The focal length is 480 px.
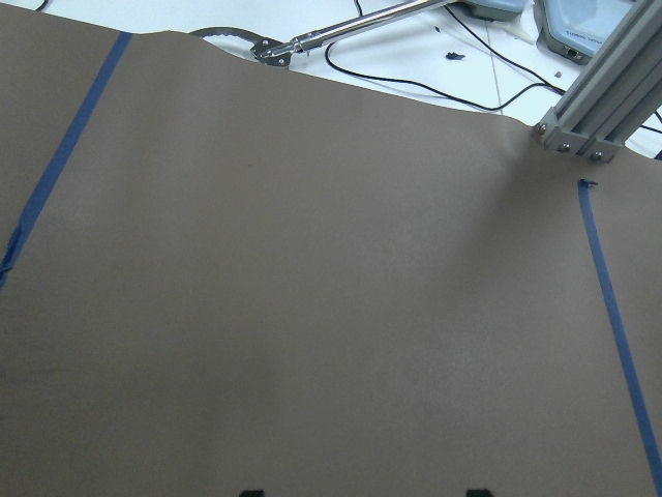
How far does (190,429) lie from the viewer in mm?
248

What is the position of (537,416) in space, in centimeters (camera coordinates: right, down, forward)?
(12.5, 10.0, 29.1)

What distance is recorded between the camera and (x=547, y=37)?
720 mm

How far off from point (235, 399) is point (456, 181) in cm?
23.9

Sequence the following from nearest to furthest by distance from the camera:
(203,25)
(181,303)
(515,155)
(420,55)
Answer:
(181,303), (515,155), (203,25), (420,55)

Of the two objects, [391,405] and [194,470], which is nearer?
[194,470]

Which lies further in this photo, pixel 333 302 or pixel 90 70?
pixel 90 70

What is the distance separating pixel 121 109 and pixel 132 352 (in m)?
0.187

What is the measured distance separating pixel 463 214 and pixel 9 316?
0.992ft

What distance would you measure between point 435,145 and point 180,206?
214mm

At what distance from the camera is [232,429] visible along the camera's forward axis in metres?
0.252

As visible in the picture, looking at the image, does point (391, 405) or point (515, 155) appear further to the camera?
point (515, 155)

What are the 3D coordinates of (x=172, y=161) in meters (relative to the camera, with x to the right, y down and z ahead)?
(-0.111, -0.063, 0.336)

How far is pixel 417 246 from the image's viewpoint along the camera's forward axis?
34.2cm

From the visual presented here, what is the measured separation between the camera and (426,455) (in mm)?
265

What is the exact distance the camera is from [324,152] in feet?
1.219

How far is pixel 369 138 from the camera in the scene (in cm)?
39.1

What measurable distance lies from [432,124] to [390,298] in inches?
7.08

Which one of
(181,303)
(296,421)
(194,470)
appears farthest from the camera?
(181,303)

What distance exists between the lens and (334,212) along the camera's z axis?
0.343 metres

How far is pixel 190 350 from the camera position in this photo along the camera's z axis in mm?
269

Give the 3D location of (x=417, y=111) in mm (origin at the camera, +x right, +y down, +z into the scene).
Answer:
(75, -122, 421)

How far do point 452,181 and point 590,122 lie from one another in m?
0.132
